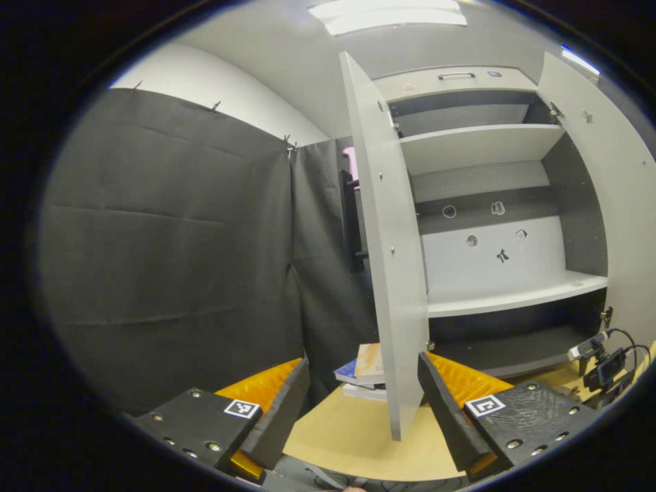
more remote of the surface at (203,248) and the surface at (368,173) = the surface at (203,248)
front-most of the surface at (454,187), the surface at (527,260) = the surface at (527,260)
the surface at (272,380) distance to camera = 111 millimetres
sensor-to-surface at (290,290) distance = 1142 millimetres
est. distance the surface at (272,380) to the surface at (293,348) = 1078 millimetres
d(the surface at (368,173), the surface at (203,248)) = 793 millimetres
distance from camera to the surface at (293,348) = 1042 millimetres
